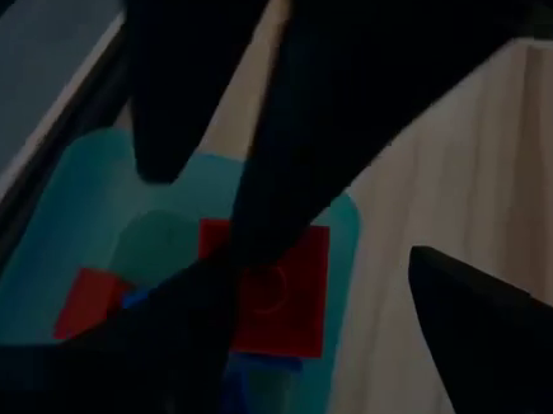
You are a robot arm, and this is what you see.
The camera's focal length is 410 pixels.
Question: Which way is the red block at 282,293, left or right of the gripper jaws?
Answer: left

